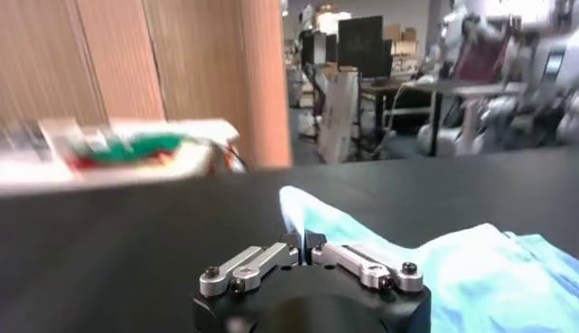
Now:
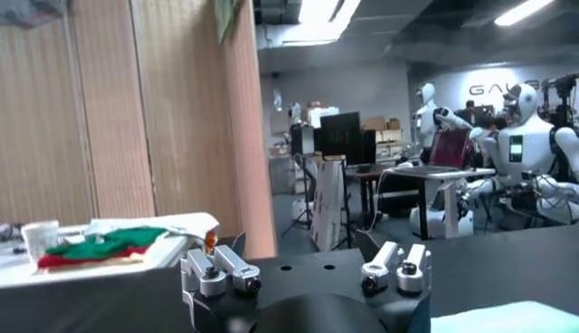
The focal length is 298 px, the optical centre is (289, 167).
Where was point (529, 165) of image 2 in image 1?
[566, 81]
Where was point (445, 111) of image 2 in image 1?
[477, 19]
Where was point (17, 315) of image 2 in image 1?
[63, 209]
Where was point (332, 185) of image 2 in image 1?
[345, 98]
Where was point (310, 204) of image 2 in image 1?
[318, 118]
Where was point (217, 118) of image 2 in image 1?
[227, 16]
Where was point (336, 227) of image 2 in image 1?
[345, 142]
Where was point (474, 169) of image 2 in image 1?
[505, 85]
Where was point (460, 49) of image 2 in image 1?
out of view
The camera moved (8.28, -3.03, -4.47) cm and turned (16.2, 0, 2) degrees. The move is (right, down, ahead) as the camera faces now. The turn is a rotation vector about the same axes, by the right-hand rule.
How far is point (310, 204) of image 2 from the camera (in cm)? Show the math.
In image 1: (318, 118)
Lens distortion: small
With the camera's turn undone = (318, 118) rotated by (-16.2, 0, -2) degrees = (318, 202)
Shift in x = 318 - 310 = 8 px, too small to triangulate
Depth ≈ 377.2 cm
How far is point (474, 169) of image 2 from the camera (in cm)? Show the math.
In image 1: (505, 85)
Lens distortion: small
With the camera's turn undone = (505, 85) rotated by (-16.2, 0, -2) degrees = (495, 164)
Shift in x = 495 - 474 = 21 px
Pixels from centre = 495 - 289 = 206 px
Depth = (focal length * move right - pixels from centre * move ahead) / shift = (298 * 8.28 - 206 * (-4.47)) / 21 = (2467.44 - (-920.82)) / 21 = 3388.26 / 21 = 161.3 cm
